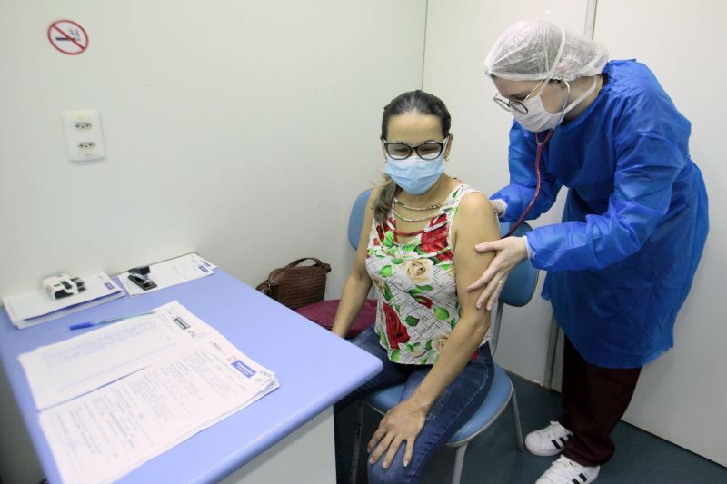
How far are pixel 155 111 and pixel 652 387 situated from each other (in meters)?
2.10

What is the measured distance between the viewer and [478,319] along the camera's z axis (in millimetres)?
1138

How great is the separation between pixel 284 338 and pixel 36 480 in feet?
3.46

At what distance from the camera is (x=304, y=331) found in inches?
41.0

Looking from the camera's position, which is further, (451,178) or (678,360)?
(678,360)

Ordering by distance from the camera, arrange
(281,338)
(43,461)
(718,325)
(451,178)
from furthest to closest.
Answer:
(718,325), (451,178), (281,338), (43,461)

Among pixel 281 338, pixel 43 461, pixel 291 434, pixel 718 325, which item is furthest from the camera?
pixel 718 325

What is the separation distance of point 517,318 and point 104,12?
6.49ft

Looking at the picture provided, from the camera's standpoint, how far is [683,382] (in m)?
1.63

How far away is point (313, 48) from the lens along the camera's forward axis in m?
1.65

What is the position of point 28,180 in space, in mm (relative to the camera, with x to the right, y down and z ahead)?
(-889, -164, 1127)

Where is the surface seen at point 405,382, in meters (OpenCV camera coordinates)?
(0.13, 0.42, 1.28)

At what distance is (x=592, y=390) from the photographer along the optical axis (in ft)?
4.97

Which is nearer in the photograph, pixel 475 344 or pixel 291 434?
pixel 291 434

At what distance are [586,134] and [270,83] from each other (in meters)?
1.07

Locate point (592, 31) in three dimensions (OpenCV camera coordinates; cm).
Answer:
(84, -77, 155)

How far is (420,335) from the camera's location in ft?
4.13

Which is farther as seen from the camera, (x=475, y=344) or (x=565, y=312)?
(x=565, y=312)

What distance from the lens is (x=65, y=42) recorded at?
1116mm

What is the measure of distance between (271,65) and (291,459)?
4.24ft

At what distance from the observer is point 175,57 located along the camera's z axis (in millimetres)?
1312

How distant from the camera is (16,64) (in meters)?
1.06

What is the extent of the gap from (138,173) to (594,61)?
1.35 metres
